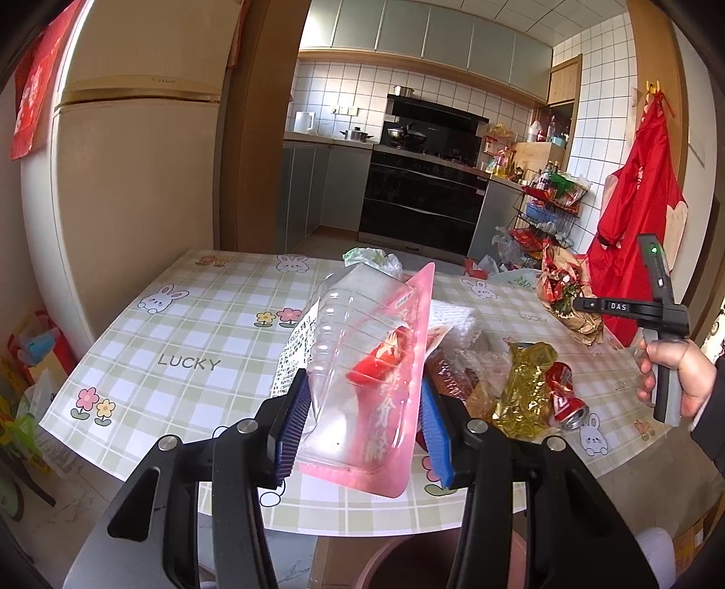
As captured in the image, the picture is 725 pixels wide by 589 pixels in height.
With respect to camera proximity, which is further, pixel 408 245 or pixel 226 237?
pixel 408 245

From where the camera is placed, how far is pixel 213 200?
0.69m

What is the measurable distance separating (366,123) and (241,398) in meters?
2.60

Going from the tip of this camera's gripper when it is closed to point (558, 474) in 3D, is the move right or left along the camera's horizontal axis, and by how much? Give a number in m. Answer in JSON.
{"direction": "right", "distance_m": 0.053}

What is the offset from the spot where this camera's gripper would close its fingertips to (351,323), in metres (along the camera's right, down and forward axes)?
(-0.004, -0.024, 0.012)

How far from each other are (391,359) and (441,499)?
0.20 meters

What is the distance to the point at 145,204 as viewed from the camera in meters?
0.43

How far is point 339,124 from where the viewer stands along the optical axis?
2.23 metres

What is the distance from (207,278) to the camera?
498 mm

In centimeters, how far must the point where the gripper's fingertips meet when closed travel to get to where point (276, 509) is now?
17.8

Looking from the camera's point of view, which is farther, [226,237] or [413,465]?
[226,237]

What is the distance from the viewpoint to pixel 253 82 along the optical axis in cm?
56.2

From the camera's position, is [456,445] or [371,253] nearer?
[456,445]

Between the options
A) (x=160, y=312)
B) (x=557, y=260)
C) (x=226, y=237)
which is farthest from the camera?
(x=226, y=237)

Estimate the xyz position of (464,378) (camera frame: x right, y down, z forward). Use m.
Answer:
(0.124, 0.093, 0.308)

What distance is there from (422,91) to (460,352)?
2.60m

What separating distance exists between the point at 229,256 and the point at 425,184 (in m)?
1.74

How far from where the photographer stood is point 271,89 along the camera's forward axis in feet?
2.17

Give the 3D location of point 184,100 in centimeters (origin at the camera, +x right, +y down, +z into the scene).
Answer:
(-40.3, -45.8, 41.5)

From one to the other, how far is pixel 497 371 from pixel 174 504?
1.219ft

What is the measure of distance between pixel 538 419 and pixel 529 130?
271.2 cm

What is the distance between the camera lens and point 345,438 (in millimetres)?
121

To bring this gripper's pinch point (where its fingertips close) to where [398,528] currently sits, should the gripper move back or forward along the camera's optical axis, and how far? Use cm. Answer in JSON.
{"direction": "forward", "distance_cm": 5.8}

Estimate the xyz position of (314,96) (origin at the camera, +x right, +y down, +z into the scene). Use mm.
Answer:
(-436, -1946, 2107)

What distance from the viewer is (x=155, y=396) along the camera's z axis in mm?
254

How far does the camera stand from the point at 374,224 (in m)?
2.16

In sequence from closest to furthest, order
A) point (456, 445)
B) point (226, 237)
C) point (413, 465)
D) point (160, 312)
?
point (456, 445), point (413, 465), point (160, 312), point (226, 237)
